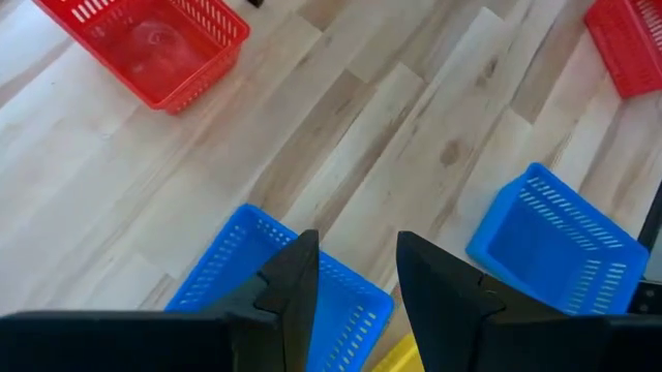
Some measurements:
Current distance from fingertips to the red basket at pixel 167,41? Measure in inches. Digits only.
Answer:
13.4
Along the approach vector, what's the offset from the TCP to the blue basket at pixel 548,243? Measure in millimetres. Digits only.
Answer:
241
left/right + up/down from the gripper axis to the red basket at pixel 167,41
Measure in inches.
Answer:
7.2 left and 3.2 up
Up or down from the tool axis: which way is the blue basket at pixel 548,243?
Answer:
down
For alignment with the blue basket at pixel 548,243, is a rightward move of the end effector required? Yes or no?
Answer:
Yes.
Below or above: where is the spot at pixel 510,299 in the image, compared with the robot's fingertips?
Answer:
Below.
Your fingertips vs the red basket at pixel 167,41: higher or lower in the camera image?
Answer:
Lower.
